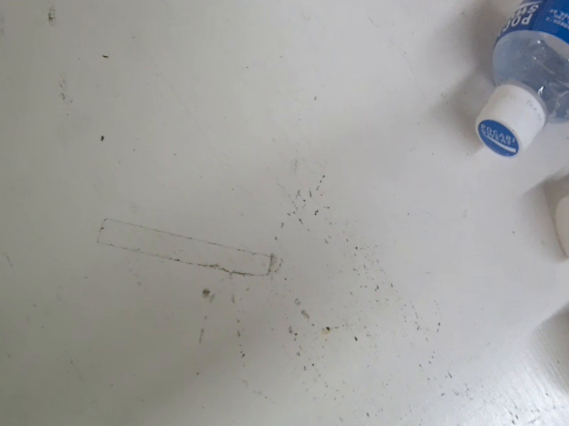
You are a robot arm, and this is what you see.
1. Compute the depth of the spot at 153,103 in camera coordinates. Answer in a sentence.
Along the camera's viewing axis, the spot at 153,103 is 26.8 cm out.
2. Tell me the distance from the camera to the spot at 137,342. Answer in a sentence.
The range from the camera to the spot at 137,342 is 24.2 cm.
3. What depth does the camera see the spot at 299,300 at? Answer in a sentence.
From where the picture was taken, the spot at 299,300 is about 24.0 cm away.
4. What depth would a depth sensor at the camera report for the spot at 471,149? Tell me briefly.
The spot at 471,149 sits 25.1 cm from the camera.
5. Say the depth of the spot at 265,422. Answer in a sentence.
From where the picture was taken, the spot at 265,422 is about 22.9 cm away.
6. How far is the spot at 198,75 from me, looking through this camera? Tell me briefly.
The depth of the spot at 198,75 is 27.0 cm.
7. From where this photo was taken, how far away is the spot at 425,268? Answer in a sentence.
The z-distance from the camera to the spot at 425,268 is 23.9 cm.
